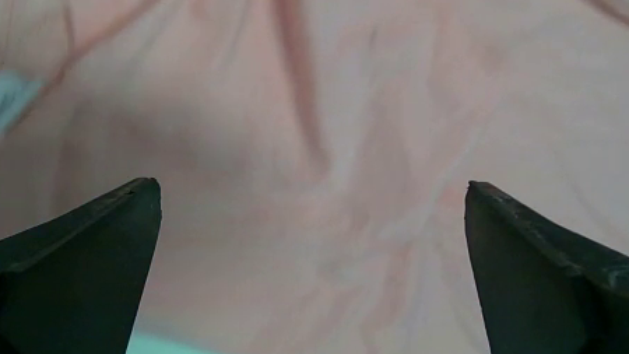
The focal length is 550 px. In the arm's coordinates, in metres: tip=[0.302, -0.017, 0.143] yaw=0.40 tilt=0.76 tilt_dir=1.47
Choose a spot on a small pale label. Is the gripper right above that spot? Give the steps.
Small pale label: pixel (4, 100)
Going straight down, the gripper lands at: (206, 107)
Offset right in the picture: about -0.086 m
Offset up in the picture: about 0.010 m
Picture right, in the arm's axes = (cos(yaw), sin(yaw)) = (cos(0.40), sin(0.40)) = (0.921, 0.389)
Picture up, in the arm's axes = (-sin(yaw), cos(yaw)) = (-0.389, 0.921)
Move = offset right * picture right + offset up * picture up = -0.086 * (0.921, 0.389) + 0.010 * (-0.389, 0.921) = (-0.083, -0.024) m
Target = tip + move = (0.302, -0.017) + (-0.083, -0.024) = (0.219, -0.041) m
Distance to move = sqrt((-0.083)^2 + (-0.024)^2) = 0.086 m
Lined up (within 0.02 m)? 0.086 >= 0.02, so no
